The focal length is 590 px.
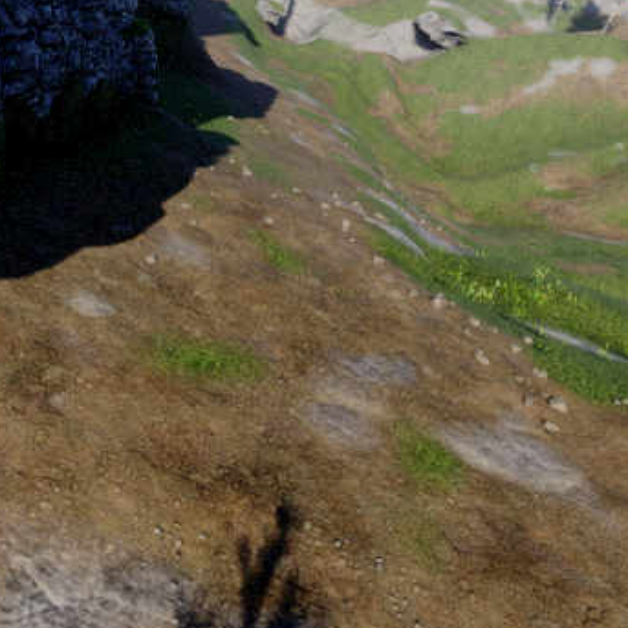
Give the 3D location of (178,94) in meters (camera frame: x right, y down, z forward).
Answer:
(-6.38, -10.27, 26.46)

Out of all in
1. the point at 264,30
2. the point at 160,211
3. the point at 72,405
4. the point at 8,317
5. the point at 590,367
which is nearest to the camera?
the point at 72,405

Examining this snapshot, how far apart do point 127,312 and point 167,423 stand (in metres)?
2.07

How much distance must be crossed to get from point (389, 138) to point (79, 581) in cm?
5734

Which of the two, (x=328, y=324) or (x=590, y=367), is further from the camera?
(x=590, y=367)

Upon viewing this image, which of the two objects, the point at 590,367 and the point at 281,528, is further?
the point at 590,367

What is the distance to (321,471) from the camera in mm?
6937

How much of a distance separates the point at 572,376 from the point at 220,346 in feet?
24.5

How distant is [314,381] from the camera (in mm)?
8363

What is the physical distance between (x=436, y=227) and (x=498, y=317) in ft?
37.8

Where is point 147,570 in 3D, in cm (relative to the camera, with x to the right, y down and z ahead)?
(-143, 216, 496)

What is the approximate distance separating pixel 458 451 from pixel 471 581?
214cm

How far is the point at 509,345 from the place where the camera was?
12136mm

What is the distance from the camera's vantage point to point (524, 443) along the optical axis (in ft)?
29.9

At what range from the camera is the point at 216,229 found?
11.3 meters

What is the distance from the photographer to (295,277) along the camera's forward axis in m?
10.9

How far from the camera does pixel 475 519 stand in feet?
23.8

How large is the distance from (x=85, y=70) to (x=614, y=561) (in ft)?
44.7

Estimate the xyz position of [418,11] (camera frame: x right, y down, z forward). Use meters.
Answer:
(13.10, -38.76, 74.60)

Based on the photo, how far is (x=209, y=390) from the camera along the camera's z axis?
7.26 m

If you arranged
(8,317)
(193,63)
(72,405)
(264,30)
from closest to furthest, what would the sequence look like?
(72,405) < (8,317) < (193,63) < (264,30)

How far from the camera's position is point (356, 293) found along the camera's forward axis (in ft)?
37.2

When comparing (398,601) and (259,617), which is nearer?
(259,617)
